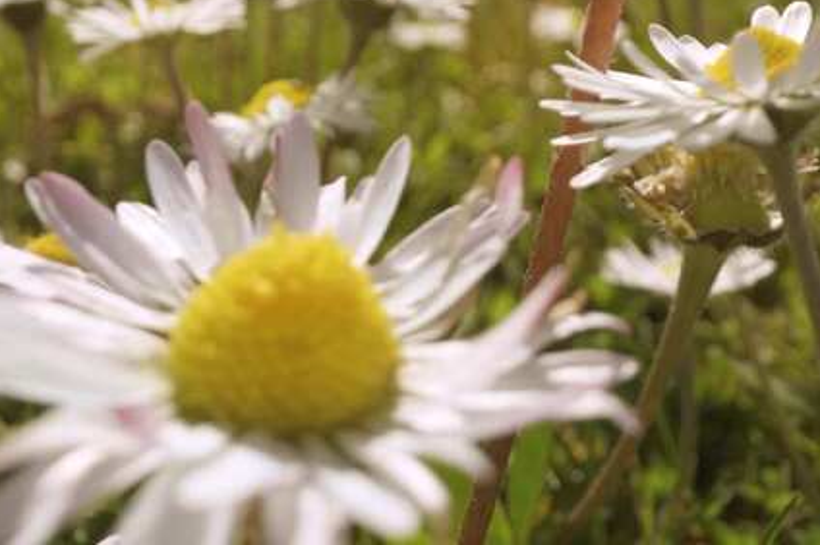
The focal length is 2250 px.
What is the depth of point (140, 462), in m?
0.10
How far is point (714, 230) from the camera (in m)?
0.12
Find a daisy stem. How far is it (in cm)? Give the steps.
Location: (660, 372)
Opposite edges: (567, 538), (714, 248)
Span in the image = √((714 − 567)² + (538 − 248)²) = 325 px
Physical span ≈ 1.9 cm
Distance from the camera = focal length × physical span ÷ span in the image = 2250 × 1.9 ÷ 325 = 13.2 cm
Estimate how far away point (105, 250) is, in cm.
11.1
